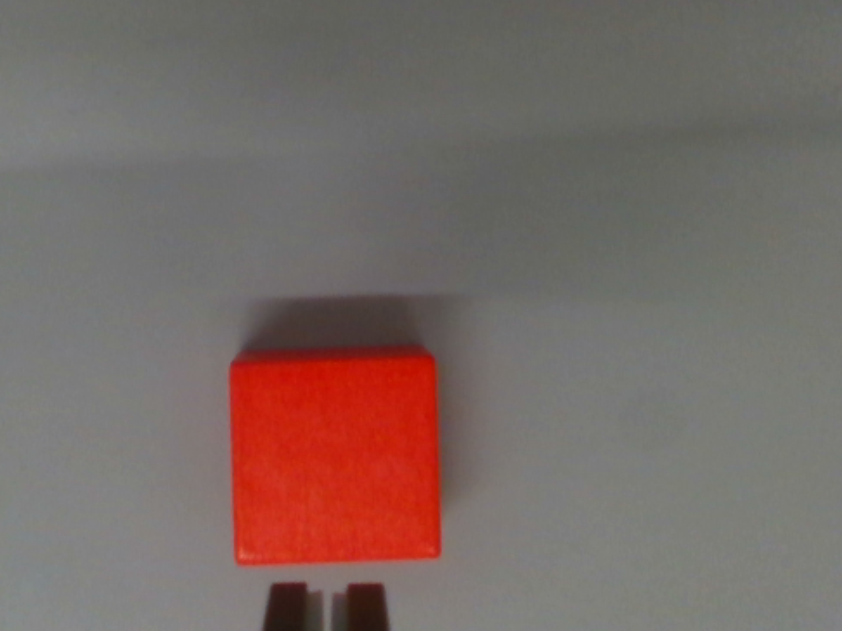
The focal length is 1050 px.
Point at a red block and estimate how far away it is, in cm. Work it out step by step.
Location: (333, 427)
Edge pixels: (331, 351), (338, 561)
Span in the image = √((338 - 331)² + (561 - 351)²) = 210 px
Actual span ≈ 4.4 cm
Distance = focal length · actual span / span in the image = 1050 · 4.4 / 210 = 22.0 cm
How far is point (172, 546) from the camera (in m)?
0.245
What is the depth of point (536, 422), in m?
0.246
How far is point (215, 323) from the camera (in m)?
0.243
